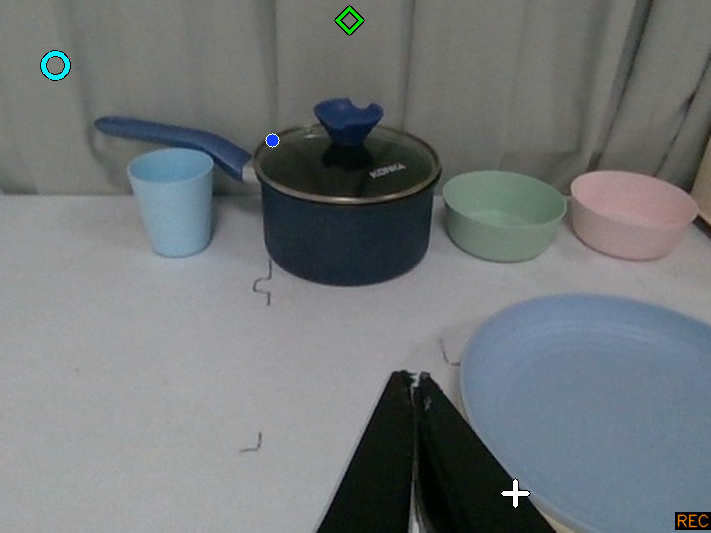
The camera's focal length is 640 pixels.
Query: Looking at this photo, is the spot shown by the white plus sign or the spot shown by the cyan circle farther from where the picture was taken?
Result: spot shown by the cyan circle
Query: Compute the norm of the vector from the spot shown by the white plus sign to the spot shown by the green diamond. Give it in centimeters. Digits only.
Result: 55.6
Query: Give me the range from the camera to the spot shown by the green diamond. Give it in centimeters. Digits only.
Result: 57.1
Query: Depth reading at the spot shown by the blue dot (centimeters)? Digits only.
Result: 59.5
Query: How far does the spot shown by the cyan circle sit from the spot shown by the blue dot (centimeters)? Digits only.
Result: 21.2
